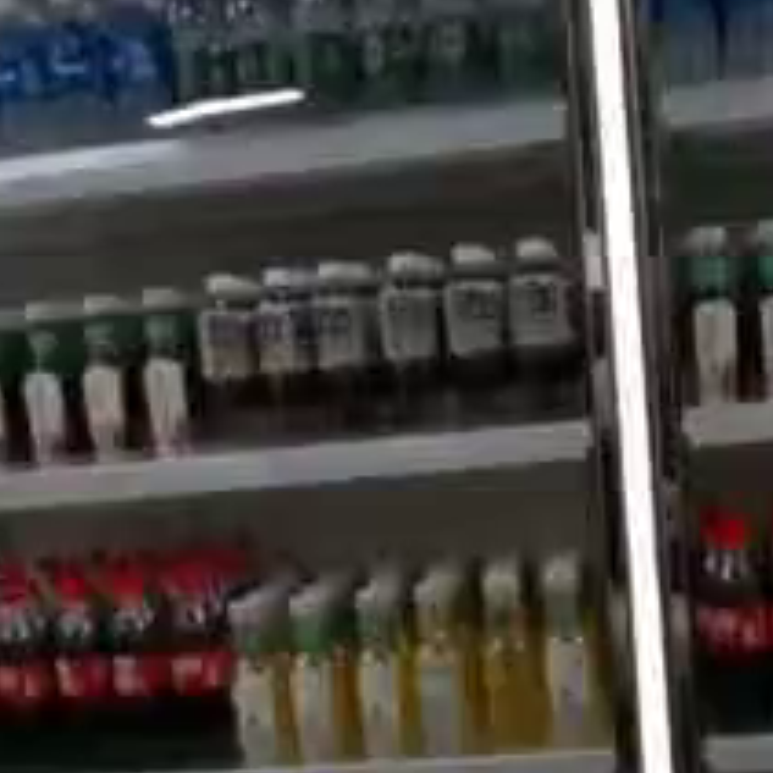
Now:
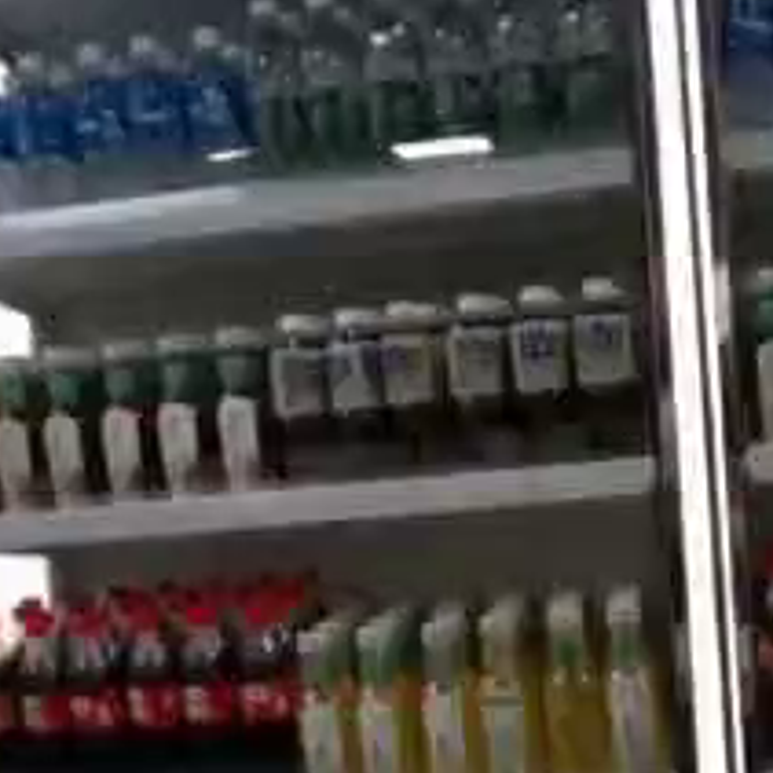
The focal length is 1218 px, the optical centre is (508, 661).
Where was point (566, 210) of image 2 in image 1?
[500, 168]
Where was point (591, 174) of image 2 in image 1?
[525, 130]
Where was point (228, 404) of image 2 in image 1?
[155, 367]
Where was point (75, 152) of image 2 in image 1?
out of view
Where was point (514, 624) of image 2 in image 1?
[451, 592]
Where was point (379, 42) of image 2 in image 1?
out of view
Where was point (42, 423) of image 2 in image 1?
out of view
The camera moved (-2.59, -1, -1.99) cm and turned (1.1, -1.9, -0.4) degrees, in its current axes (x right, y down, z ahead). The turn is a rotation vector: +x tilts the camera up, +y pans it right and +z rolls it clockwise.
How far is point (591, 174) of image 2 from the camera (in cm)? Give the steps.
Match in image 1: (525, 130)
Lens distortion: small
Corrected for the turn = (525, 130) rotated by (-1.1, 1.9, 0.4) degrees = (569, 157)
Shift in x = 569 - 591 = -22 px
Pixels from centre = 569 - 508 = 61 px
Depth = (focal length * move right - pixels from centre * move ahead) / shift = (1218 * (-2.59) - 61 * (-1.99)) / (-22) = (-3154.62 - (-121.39)) / (-22) = -3033.23 / (-22) = 137.9 cm
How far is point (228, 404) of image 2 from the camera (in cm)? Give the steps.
Match in image 1: (155, 367)
Lens distortion: small
Corrected for the turn = (155, 367) rotated by (-1.1, 1.9, 0.4) degrees = (202, 392)
Shift in x = 202 - 228 = -26 px
Pixels from centre = 202 - 508 = -306 px
Depth = (focal length * move right - pixels from centre * move ahead) / shift = (1218 * (-2.59) - (-306) * (-1.99)) / (-26) = (-3154.62 - 608.94) / (-26) = -3763.56 / (-26) = 144.8 cm
